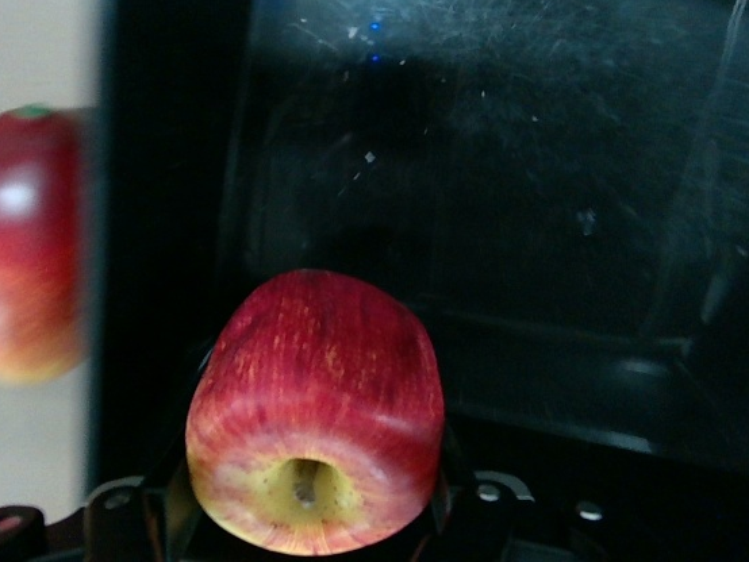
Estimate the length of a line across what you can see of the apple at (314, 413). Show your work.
Actual size ~ 6.1 cm
Edge pixels: (193, 396), (442, 432)
Apparent size = sqrt((442 - 193)**2 + (432 - 396)**2) = 252 px
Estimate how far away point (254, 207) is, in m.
0.226
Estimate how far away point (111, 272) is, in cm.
14.4
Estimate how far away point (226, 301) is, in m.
0.242
